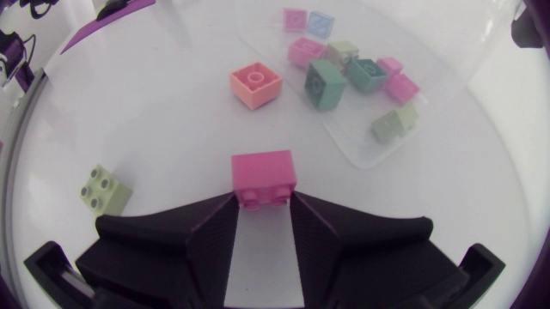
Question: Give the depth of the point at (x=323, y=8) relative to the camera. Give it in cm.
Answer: 34.4 cm

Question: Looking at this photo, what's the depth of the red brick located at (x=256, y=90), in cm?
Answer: 14.2 cm

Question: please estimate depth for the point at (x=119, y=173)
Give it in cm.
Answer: 12.2 cm

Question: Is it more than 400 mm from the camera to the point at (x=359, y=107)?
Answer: no

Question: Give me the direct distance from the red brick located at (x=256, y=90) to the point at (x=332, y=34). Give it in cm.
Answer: 20.4 cm

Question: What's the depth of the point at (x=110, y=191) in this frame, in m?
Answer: 0.095 m

